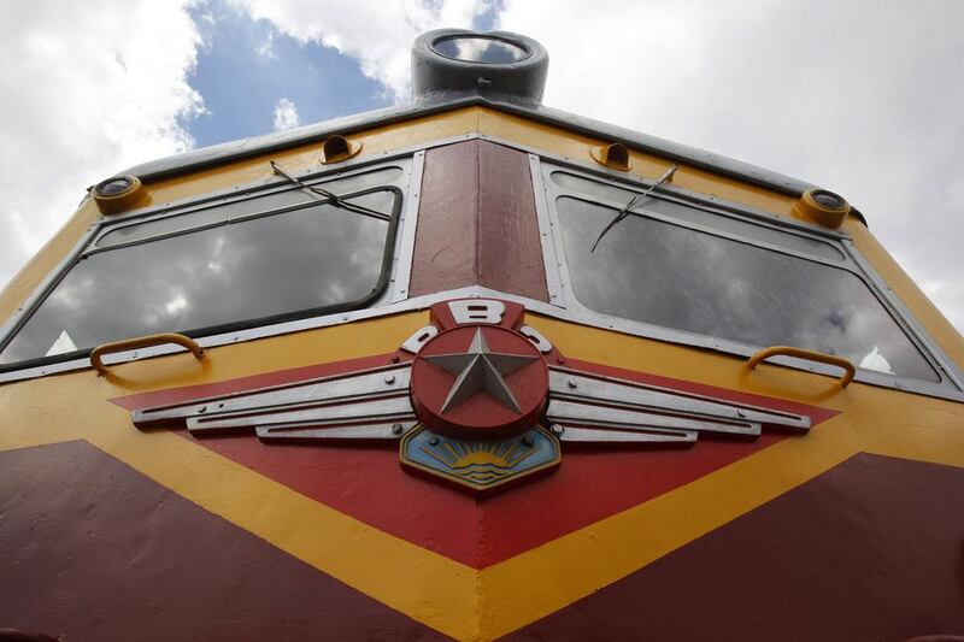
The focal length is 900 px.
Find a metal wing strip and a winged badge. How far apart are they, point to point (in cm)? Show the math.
Metal wing strip: pixel (663, 401), depth ≈ 182.5 cm
Winged badge: pixel (470, 405), depth ≈ 165.5 cm
Gap across the image ≈ 39.1 cm
Depth gap = 182.5 - 165.5 = 17.0 cm
Total distance = sqrt(gap across the image^2 + depth gap^2) = sqrt(39.1^2 + 17.0^2) = 42.6 cm
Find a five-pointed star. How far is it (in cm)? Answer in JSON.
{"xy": [480, 372], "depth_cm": 169.0}
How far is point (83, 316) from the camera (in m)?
2.463
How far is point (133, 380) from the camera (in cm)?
202.1
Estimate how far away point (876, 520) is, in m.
1.760
